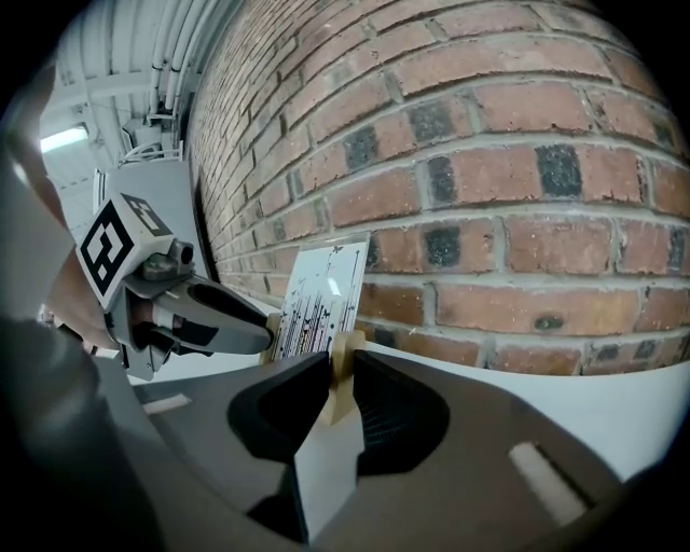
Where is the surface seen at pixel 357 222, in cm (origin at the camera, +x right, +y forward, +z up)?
(1.5, 18.3, 6.0)

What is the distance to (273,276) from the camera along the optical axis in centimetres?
35.5

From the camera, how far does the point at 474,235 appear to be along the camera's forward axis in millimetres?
115

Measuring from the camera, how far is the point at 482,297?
123 millimetres

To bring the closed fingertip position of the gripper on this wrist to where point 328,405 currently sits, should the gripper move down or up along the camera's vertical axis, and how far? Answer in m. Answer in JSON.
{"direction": "down", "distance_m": 0.045}

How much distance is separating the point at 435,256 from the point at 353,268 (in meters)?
0.08

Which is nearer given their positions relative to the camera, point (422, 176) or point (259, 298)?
point (422, 176)

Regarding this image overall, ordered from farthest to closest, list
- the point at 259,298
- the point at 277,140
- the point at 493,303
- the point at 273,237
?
the point at 259,298
the point at 273,237
the point at 277,140
the point at 493,303

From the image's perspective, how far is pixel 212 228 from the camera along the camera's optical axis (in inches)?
26.19

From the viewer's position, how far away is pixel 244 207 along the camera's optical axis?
14.34 inches

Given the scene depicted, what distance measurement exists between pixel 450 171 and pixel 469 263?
8.2cm

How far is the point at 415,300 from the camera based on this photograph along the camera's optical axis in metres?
0.17

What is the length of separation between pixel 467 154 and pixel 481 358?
0.20m

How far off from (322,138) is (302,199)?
3.56 inches

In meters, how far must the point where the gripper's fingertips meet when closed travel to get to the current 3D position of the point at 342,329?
0.02

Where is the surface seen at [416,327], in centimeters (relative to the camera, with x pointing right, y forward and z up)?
(8.3, 17.4, -6.1)

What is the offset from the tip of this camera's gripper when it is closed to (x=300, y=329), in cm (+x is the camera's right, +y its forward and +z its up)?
(-3.2, 3.0, 0.4)

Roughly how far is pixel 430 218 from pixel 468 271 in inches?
2.33

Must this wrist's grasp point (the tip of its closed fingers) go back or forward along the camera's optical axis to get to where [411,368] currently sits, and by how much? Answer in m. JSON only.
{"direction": "back", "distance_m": 0.032}

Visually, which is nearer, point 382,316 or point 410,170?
point 410,170

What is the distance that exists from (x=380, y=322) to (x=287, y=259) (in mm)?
202

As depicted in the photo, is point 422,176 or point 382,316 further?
point 382,316

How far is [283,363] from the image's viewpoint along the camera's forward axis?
79mm

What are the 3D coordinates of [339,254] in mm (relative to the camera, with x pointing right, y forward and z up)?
(-4, 138, 16)

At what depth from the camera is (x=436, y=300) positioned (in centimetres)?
15.2

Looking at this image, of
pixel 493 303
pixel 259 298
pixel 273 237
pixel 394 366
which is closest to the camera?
pixel 394 366

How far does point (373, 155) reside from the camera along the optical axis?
0.480ft
